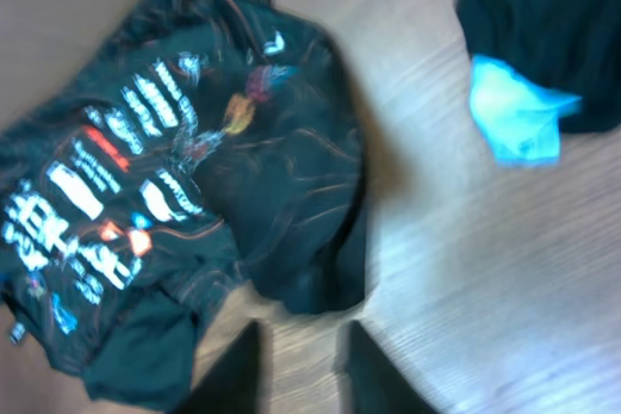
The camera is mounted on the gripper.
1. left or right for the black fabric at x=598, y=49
right
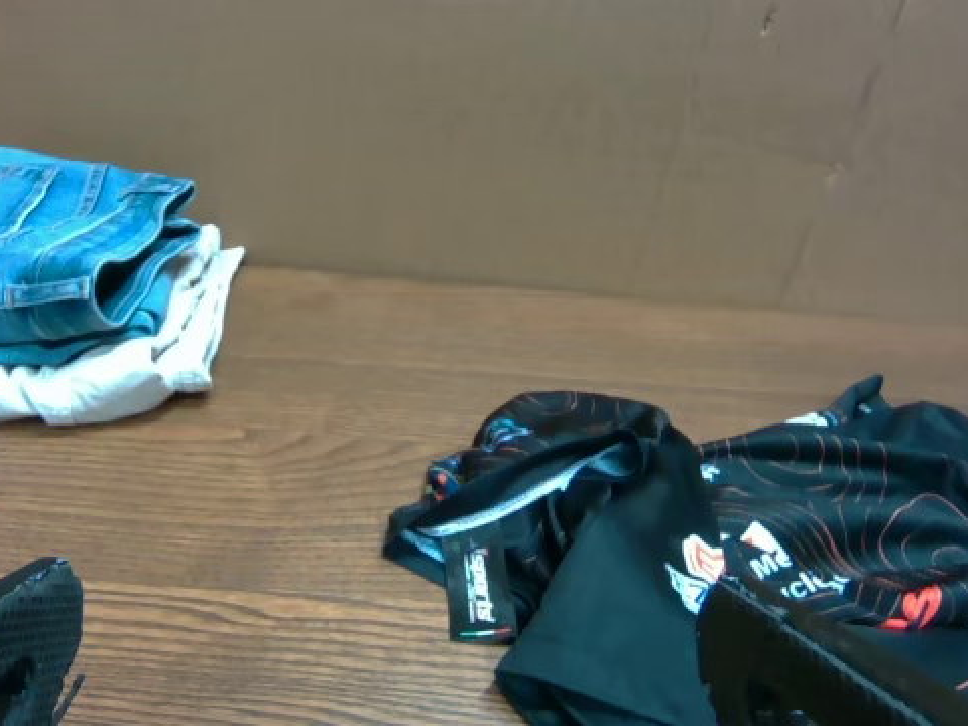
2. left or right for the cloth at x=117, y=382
left
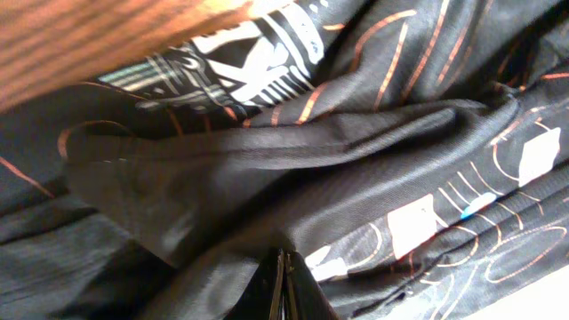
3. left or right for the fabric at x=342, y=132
right
